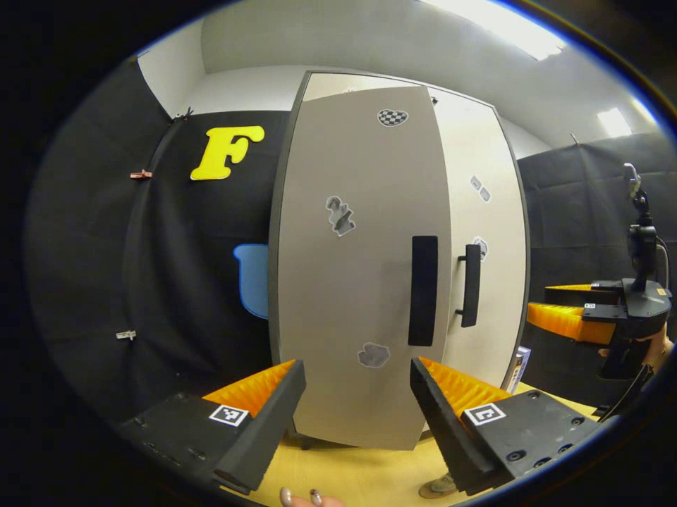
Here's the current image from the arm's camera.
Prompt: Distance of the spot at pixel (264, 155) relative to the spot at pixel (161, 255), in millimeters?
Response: 621 mm

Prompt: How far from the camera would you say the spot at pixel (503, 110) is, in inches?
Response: 54.4 in

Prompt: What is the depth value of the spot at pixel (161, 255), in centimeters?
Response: 69.4 cm

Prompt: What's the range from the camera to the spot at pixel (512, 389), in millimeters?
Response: 457 mm

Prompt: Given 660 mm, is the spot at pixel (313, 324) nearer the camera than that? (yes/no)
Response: yes

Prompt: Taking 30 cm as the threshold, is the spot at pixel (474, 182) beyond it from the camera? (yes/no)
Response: yes

